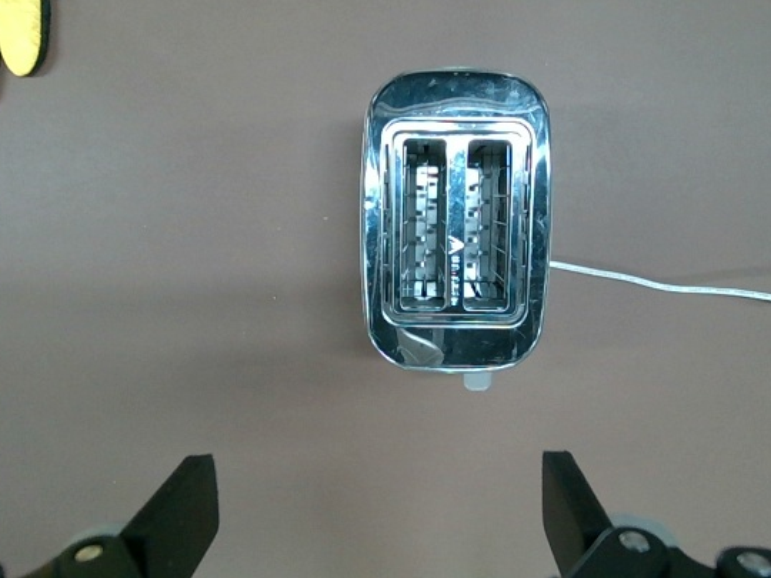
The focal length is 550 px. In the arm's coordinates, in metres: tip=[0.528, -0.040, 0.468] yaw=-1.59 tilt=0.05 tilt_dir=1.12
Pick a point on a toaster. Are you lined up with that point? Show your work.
Toaster: pixel (456, 237)
Going straight down, the gripper lands at: (417, 287)
Error right in the image ≈ 0.035 m
Error up in the image ≈ 0.051 m
Image right, in the arm's axes = (cos(yaw), sin(yaw)) = (cos(-1.59), sin(-1.59)) = (-0.019, -1.000)
Image up, in the arm's axes = (-sin(yaw), cos(yaw)) = (1.000, -0.019)
Move = error right · image right + error up · image up = 0.035 · (-0.019, -1.000) + 0.051 · (1.000, -0.019) = (0.050, -0.036) m
Target = tip + move = (0.528, -0.040) + (0.050, -0.036) = (0.578, -0.076) m
Distance to move = √(0.050² + (-0.036)²) = 0.062 m
Lined up (within 0.02 m)? 0.062 ≥ 0.02, so no
